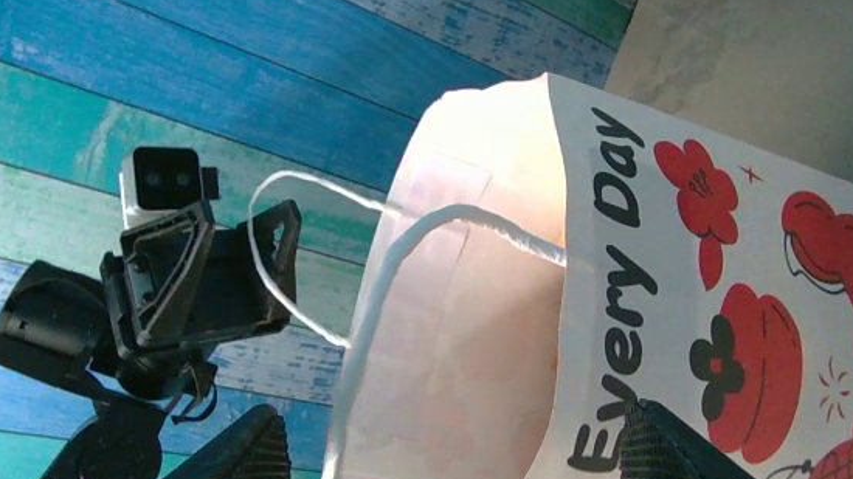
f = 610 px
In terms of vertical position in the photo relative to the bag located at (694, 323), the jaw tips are further down.
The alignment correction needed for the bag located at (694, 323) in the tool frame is 72 mm right and 37 mm down.
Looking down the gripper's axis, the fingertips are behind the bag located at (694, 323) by 79 mm.
